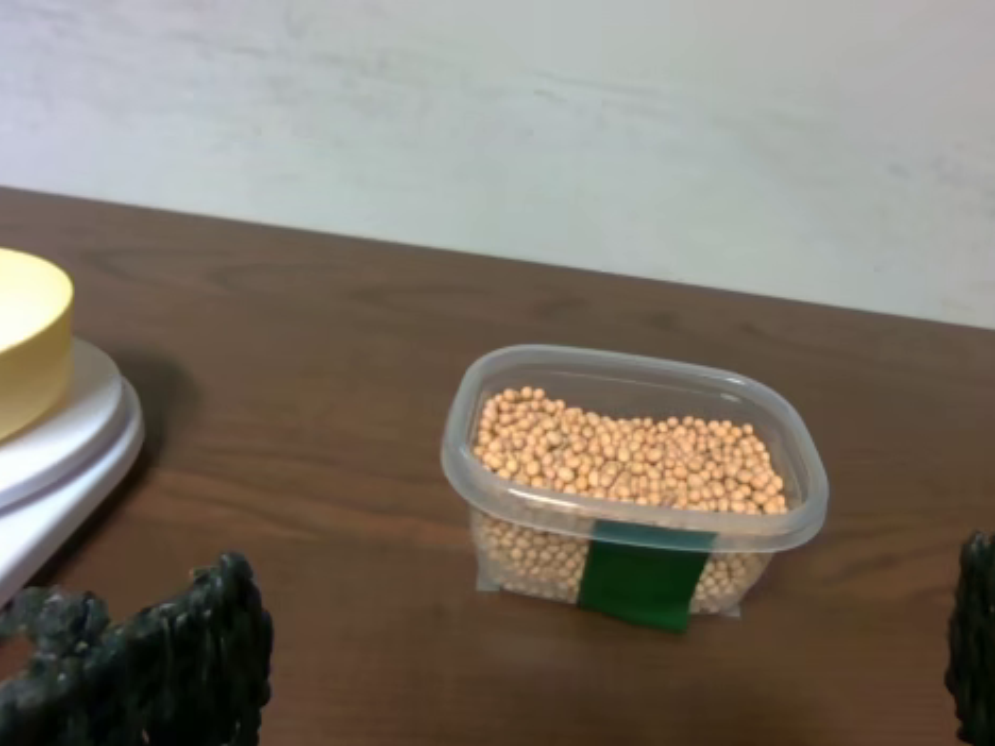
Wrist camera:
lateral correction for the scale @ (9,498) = left
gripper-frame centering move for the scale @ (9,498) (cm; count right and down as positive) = -22.8, 8.1
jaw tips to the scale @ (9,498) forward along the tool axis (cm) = 14.8
